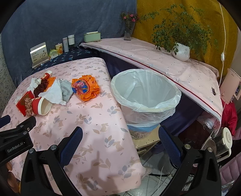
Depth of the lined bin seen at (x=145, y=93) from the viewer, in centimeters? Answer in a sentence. Looking through the camera, the lined bin seen at (x=145, y=93) is about 47.0 cm away.
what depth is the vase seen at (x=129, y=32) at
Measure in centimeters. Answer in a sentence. Relative to the camera, the vase seen at (x=129, y=32) sits at a depth of 96.0 cm.
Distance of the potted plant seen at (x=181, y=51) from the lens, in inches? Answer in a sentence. The camera is separated from the potted plant seen at (x=181, y=51) by 20.5 in.
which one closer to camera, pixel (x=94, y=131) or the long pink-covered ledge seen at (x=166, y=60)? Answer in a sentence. Between pixel (x=94, y=131) and the long pink-covered ledge seen at (x=166, y=60), the lens is nearest to pixel (x=94, y=131).
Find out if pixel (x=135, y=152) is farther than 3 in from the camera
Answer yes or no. yes
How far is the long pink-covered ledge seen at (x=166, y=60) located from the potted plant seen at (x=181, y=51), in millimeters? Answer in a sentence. The potted plant seen at (x=181, y=51) lies at a distance from the long pink-covered ledge seen at (x=166, y=60) of about 208 mm.
